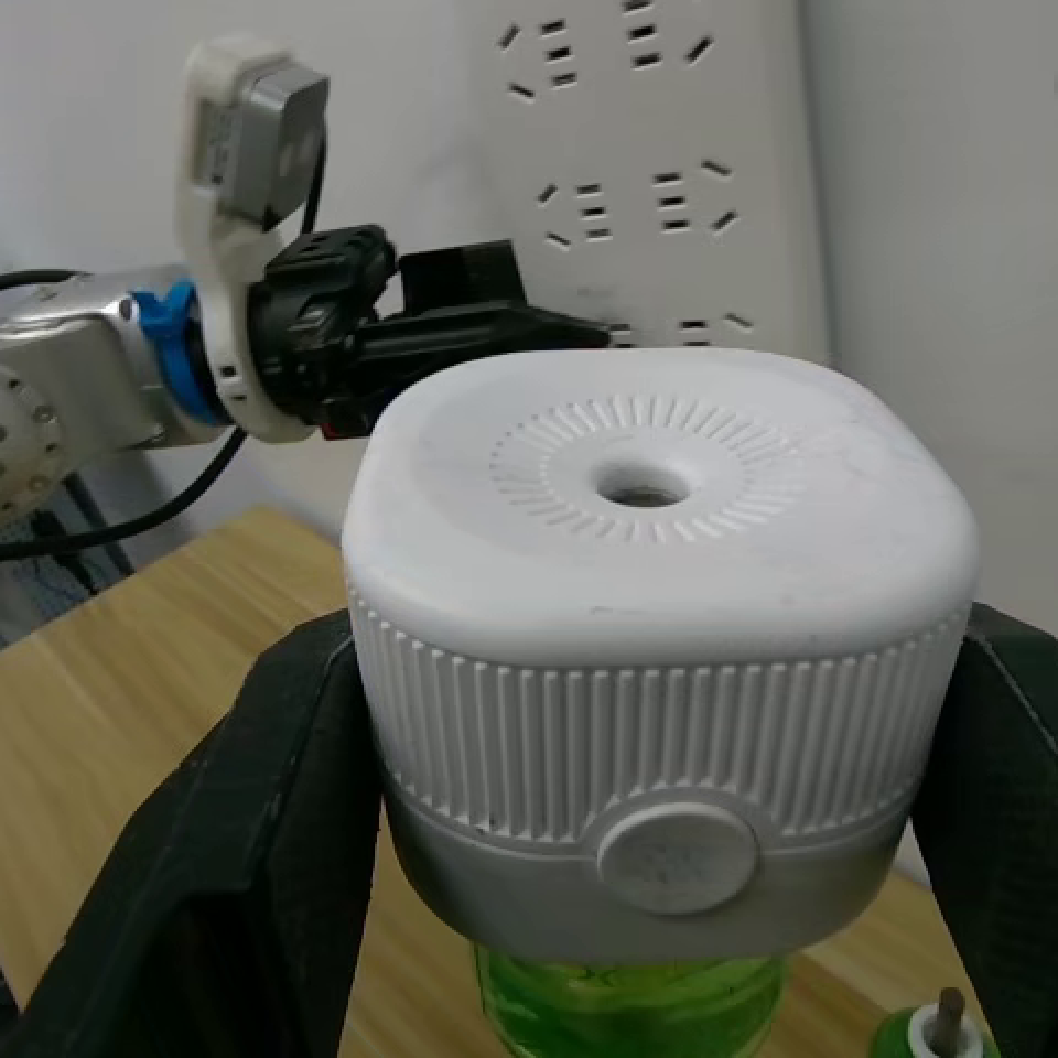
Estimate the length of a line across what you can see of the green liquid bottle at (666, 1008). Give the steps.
True span ≈ 3.3 cm
Edges: (481, 999), (771, 1014)
Apparent span = sqrt((771 - 481)^2 + (1014 - 999)^2) = 290 px
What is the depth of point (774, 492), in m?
0.077
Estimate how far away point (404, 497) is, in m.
0.074
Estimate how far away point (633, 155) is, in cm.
23.3
